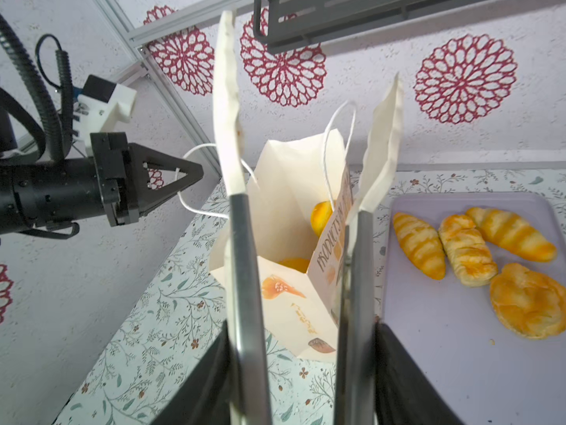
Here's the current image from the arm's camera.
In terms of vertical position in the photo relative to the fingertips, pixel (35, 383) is further down.
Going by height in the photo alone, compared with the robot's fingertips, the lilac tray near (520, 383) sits lower.
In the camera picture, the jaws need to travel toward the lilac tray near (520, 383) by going down.
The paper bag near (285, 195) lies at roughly 42.5 centimetres from the camera.
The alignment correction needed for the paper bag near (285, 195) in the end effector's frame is 3.2 centimetres left and 11.4 centimetres down.
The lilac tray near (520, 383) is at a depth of 33.1 centimetres.
